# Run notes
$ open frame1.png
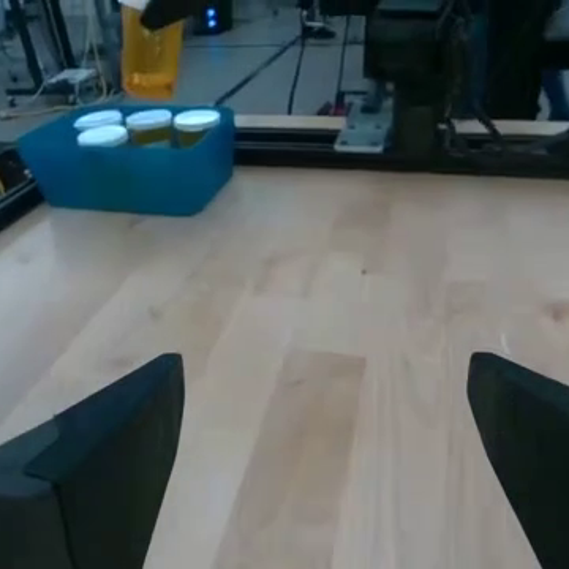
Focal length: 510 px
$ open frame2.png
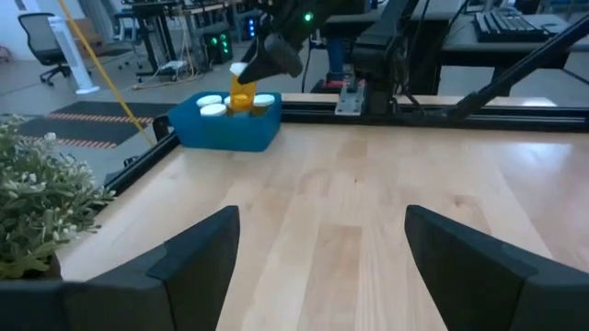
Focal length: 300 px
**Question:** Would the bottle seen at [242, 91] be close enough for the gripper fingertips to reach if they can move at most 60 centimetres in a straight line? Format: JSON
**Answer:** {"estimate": true}

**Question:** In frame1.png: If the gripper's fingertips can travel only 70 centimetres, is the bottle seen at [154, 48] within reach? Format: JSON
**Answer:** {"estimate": true}

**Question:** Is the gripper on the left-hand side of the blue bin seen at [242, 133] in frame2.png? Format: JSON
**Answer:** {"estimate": false}

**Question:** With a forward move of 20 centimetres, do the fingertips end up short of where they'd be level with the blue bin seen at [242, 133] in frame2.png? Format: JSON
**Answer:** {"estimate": true}

